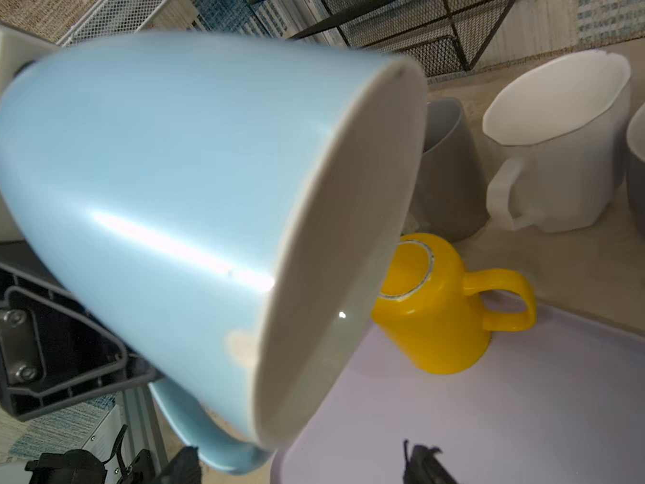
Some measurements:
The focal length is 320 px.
If a person nudged the gray mug @ (450, 214) into line with the gripper, toward which side of the image would they nudge it?
Answer:
left
If the gripper picked up the light blue mug @ (204, 166), would it bring it closer to the camera or farther from the camera to place it at the gray mug @ (450, 214)?
Answer:
farther
In terms of the image's left and right, which way does the yellow mug @ (430, 312) go to reach the light blue mug @ (204, 166)?
Answer:
left
quick check: gripper to the left of the lavender tray @ (600, 435)?
Answer:
yes
